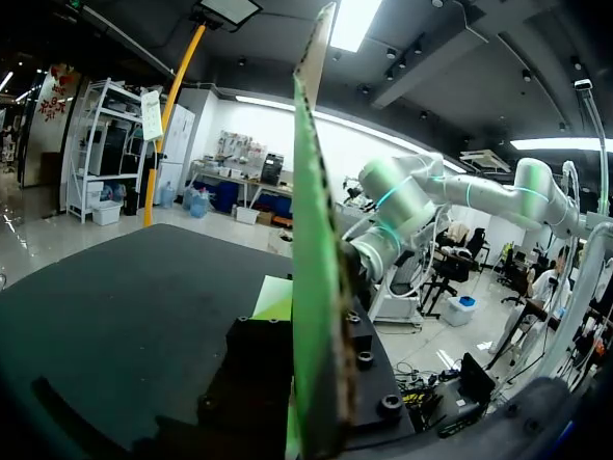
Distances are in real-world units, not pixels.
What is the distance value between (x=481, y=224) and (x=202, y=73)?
777.0 centimetres

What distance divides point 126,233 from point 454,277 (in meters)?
4.197

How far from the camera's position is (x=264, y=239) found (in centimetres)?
337.9

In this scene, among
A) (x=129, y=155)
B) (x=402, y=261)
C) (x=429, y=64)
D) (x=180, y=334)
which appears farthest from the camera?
(x=129, y=155)

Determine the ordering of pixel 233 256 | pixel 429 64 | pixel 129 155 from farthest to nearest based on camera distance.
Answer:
pixel 129 155
pixel 429 64
pixel 233 256

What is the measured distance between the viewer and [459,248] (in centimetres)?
179.5

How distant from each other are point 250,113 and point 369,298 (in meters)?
4.606

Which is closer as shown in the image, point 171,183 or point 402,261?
point 402,261

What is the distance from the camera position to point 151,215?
0.838 meters

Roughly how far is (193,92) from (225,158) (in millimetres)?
1782

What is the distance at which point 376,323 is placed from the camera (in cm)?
175.1

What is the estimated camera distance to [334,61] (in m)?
3.047

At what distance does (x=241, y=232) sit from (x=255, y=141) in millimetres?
2320

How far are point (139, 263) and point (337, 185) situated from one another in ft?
15.259

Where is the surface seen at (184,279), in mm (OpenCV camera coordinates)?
(-254, 108, 401)

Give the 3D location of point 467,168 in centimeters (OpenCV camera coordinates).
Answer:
(422.6, -153.2, 446.1)

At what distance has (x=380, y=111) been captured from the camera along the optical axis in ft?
13.358

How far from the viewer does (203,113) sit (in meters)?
3.865

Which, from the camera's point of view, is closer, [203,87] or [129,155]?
[129,155]

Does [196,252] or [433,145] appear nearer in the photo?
[196,252]

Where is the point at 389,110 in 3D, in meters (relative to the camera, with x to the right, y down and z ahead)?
(1.837, -2.590, 4.056)

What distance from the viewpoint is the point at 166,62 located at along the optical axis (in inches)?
105.03

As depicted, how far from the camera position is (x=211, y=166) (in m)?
4.163
